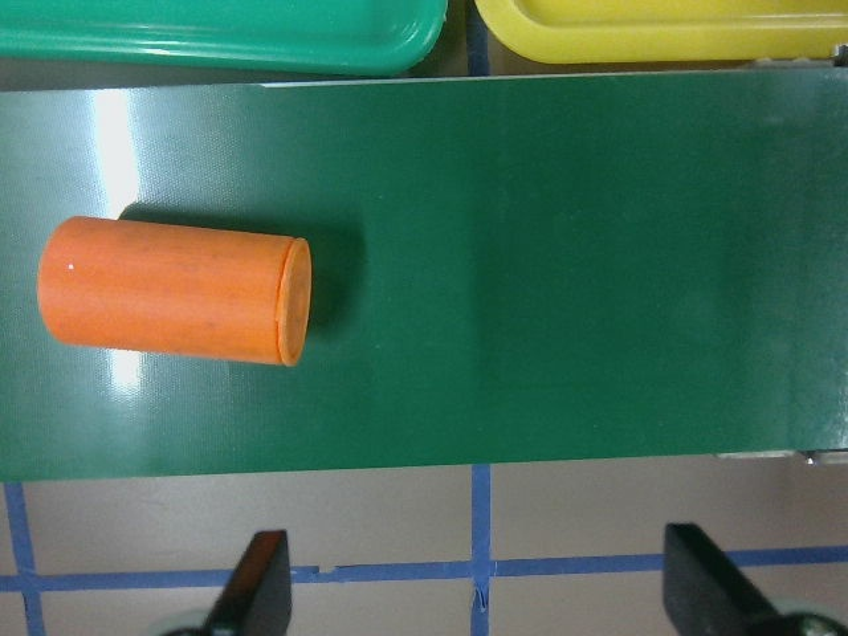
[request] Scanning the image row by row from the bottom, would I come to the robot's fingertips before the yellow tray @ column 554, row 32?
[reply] Yes.
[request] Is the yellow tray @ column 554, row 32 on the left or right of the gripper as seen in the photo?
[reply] Right.
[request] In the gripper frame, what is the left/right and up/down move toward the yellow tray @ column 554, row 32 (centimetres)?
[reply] It's 4.2 centimetres right and 16.6 centimetres up in the gripper's frame.
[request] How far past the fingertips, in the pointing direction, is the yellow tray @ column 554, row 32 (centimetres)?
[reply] It's 11.9 centimetres.
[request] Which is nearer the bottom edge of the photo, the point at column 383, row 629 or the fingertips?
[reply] The point at column 383, row 629 is nearer the bottom of the photo than the fingertips.
